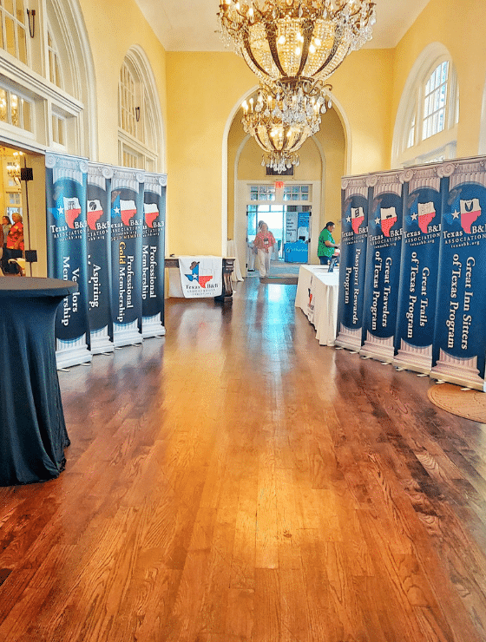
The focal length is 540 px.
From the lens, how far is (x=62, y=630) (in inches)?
69.4

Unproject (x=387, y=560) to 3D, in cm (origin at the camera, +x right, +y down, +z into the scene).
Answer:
(58, 97, 218)

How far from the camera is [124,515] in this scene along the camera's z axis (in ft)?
8.20

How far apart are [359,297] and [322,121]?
1055 centimetres

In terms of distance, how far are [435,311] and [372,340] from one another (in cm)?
90

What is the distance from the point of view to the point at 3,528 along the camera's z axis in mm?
2373

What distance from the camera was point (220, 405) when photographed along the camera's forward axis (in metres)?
4.15

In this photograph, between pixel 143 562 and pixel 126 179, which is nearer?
pixel 143 562

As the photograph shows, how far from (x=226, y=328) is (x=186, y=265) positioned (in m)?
2.91

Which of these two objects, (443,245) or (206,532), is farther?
(443,245)

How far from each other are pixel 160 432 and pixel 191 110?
857 cm

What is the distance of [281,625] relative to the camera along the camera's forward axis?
5.91ft

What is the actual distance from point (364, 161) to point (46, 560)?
9.86m

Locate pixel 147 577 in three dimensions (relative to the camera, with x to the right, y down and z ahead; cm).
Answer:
(-36, 97, 205)

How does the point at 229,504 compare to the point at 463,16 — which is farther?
the point at 463,16

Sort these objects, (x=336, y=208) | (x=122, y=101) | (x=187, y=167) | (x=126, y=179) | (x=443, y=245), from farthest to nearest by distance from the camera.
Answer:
(x=336, y=208) > (x=187, y=167) > (x=122, y=101) > (x=126, y=179) > (x=443, y=245)

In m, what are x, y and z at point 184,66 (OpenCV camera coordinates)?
(-1.14, -4.94, 10.45)

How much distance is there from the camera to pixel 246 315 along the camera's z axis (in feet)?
28.7

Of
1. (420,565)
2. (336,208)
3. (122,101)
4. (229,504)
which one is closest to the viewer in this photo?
(420,565)

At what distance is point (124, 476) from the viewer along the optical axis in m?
2.90

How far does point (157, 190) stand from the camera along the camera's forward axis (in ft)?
21.2

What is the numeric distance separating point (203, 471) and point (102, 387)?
6.16 ft

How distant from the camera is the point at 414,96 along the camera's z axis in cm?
945
